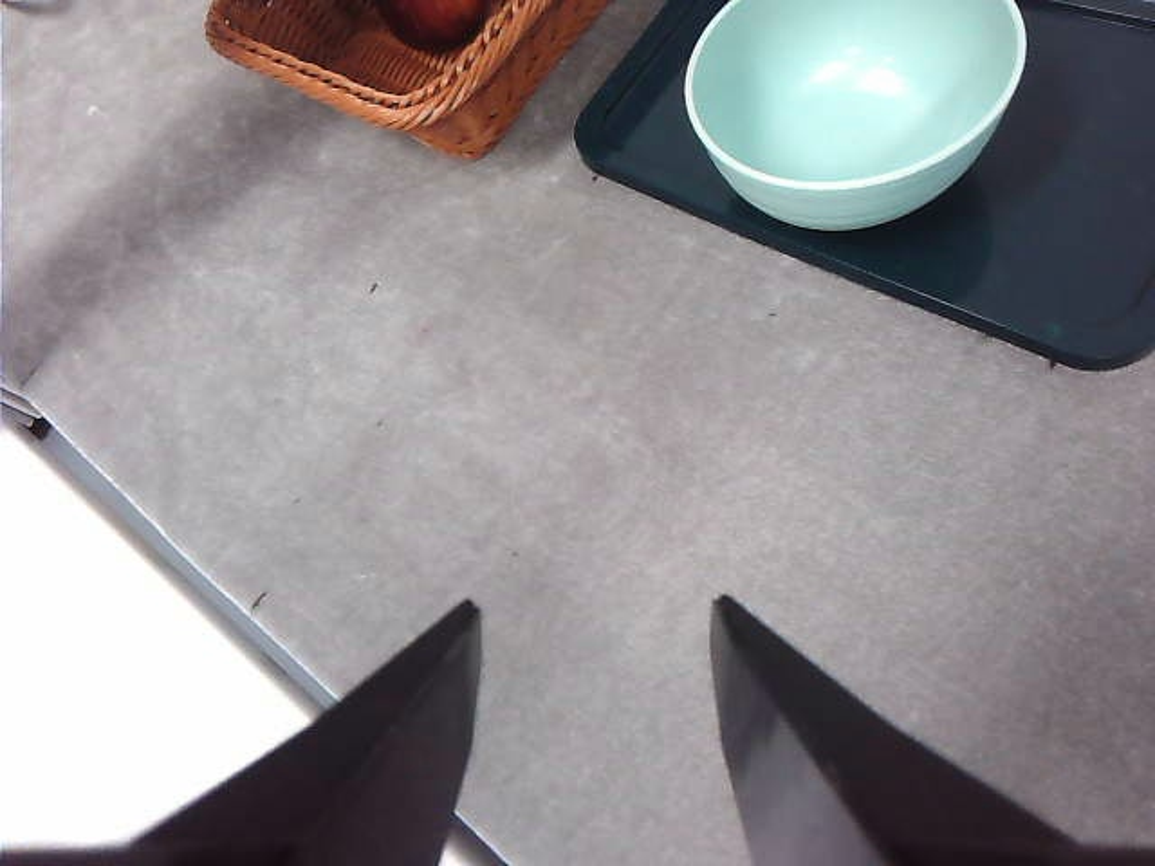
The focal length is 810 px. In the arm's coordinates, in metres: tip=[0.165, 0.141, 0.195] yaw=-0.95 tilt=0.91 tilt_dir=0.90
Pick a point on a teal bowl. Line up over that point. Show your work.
Teal bowl: at (840, 112)
Spot straight below the gripper: (766, 759)
Gap right in the picture ≈ 0.058 m
Gap up in the picture ≈ 0.265 m
Picture right, in the arm's axes = (cos(yaw), sin(yaw)) = (cos(-0.95), sin(-0.95)) = (0.582, -0.813)
Picture up, in the arm's axes = (-sin(yaw), cos(yaw)) = (0.813, 0.582)
Move = gap right × picture right + gap up × picture up = 0.058 × (0.582, -0.813) + 0.265 × (0.813, 0.582) = (0.249, 0.107) m
Target = tip + move = (0.165, 0.141) + (0.249, 0.107) = (0.414, 0.248) m
Distance to move = √(0.249² + 0.107²) = 0.271 m
Lined up to begin with (within 0.02 m)? 0.271 ≥ 0.02, so no
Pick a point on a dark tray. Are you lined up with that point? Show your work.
Dark tray: at (1033, 253)
Spot straight below the gripper: (766, 759)
Gap right in the picture ≈ 0.117 m
Gap up in the picture ≈ 0.176 m
Picture right, in the arm's axes = (cos(yaw), sin(yaw)) = (cos(-0.95), sin(-0.95)) = (0.582, -0.813)
Picture up, in the arm's axes = (-sin(yaw), cos(yaw)) = (0.813, 0.582)
Move = gap right × picture right + gap up × picture up = 0.117 × (0.582, -0.813) + 0.176 × (0.813, 0.582) = (0.211, 0.007) m
Target = tip + move = (0.165, 0.141) + (0.211, 0.007) = (0.376, 0.148) m
Distance to move = √(0.211² + 0.007²) = 0.211 m
Lined up (within 0.02 m)? 0.211 ≥ 0.02, so no
